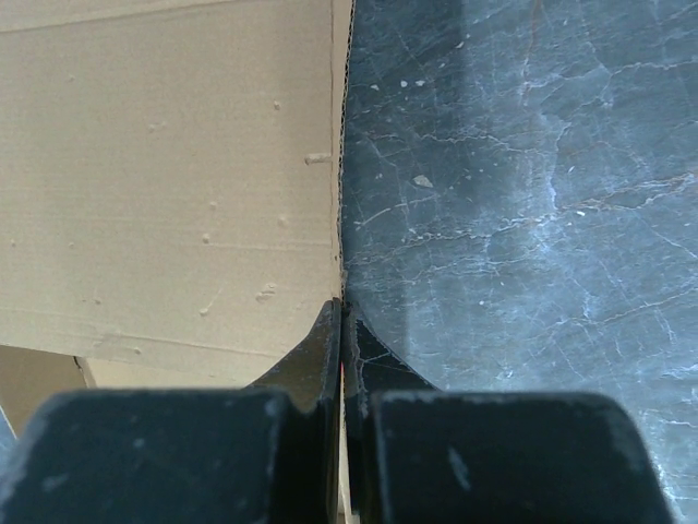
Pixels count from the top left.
the surface at (x=606, y=146) or the surface at (x=189, y=270) in front:
the surface at (x=606, y=146)
camera range to the surface at (x=158, y=18):
19.4 centimeters
d(the surface at (x=189, y=270), the surface at (x=132, y=321)):
5.4 centimeters
camera range to the surface at (x=422, y=266):
23.2 centimeters
the surface at (x=132, y=321) z-depth:
24.4 centimeters
the surface at (x=152, y=79) distance from viewpoint:
20.2 centimeters
the surface at (x=165, y=228) depth from viewpoint:
22.2 centimeters
true distance the surface at (x=152, y=79) to the surface at (x=165, y=228):
7.3 centimeters
